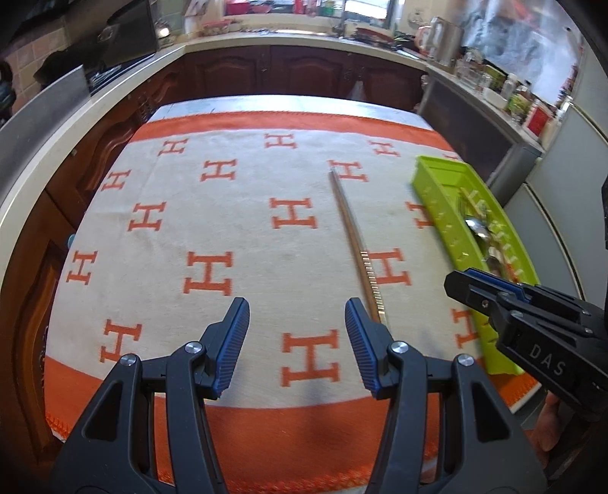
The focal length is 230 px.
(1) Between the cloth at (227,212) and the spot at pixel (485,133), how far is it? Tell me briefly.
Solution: approx 34.2 in
